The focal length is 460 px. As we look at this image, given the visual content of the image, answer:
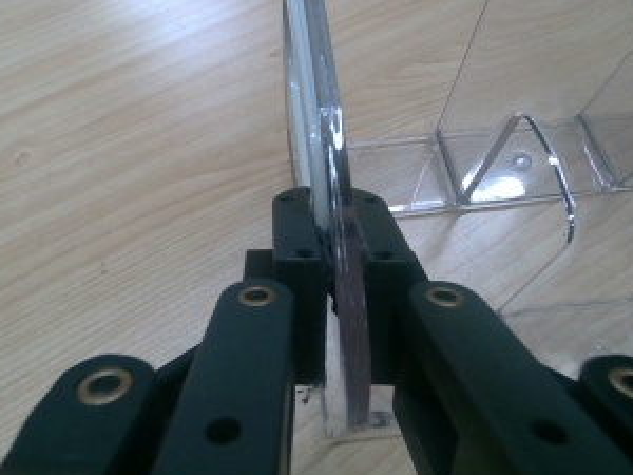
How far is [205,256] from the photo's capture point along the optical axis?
0.717 ft

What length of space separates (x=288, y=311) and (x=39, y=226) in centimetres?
20.5

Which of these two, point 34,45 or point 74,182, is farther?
point 34,45

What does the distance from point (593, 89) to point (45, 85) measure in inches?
12.58

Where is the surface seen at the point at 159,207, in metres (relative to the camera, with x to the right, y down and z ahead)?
(-0.081, -0.015, 0.231)

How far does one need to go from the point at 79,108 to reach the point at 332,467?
0.771 ft

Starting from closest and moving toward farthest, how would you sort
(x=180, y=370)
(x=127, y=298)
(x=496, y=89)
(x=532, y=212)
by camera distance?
(x=180, y=370) → (x=127, y=298) → (x=532, y=212) → (x=496, y=89)

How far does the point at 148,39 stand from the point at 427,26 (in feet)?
0.584

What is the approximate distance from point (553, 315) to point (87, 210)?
230 mm

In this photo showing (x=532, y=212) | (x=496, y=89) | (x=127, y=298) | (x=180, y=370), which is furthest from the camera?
(x=496, y=89)

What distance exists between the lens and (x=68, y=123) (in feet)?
0.840

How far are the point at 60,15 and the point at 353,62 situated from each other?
0.661 ft

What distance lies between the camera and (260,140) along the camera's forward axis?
0.821ft

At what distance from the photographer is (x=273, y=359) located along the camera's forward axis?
0.206 feet

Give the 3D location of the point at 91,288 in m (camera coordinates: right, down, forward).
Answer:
(-0.106, 0.024, 0.211)

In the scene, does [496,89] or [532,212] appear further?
[496,89]

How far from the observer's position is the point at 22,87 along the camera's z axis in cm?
26.9

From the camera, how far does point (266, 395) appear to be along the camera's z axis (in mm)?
57

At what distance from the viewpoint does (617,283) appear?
213mm

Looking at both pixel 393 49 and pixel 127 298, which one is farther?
pixel 393 49

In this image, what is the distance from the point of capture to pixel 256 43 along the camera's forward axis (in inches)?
11.21

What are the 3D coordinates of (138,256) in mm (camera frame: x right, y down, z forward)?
(-87, 9, 218)

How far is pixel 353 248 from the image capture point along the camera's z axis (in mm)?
88
